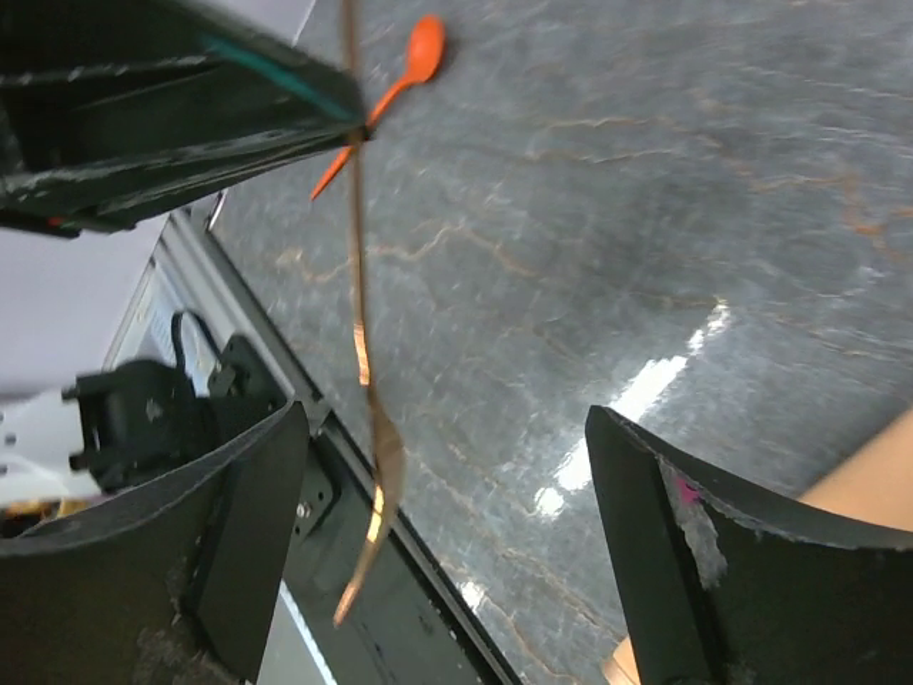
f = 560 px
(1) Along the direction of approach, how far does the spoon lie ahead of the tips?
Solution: ~33.4 cm
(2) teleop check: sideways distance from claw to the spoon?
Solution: 1.5 cm to the left
